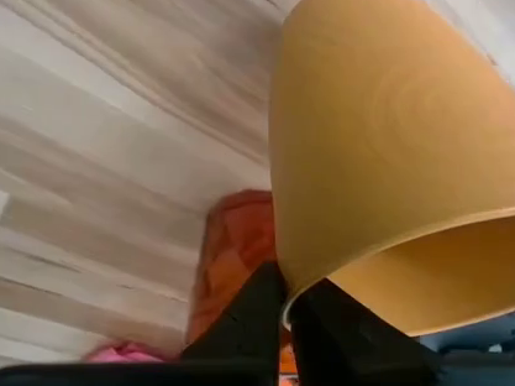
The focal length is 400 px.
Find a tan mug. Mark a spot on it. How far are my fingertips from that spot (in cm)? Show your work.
Where the fingertips would meet: at (288, 277), depth ≈ 10.9 cm
Tan mug: at (443, 210), depth ≈ 7.1 cm
Forward = object depth − fingertip depth = 7.1 − 10.9 = -3.8 cm
Right of the fingertips ≈ 2.4 cm
Down from the fingertips ≈ -1.8 cm
Total distance = √(forward² + right² + down²) = √((-3.8)² + 2.4² + (-1.8)²) = 4.8 cm
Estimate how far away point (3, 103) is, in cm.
18.6
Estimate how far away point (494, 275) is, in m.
0.121
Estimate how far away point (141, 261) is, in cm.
28.1
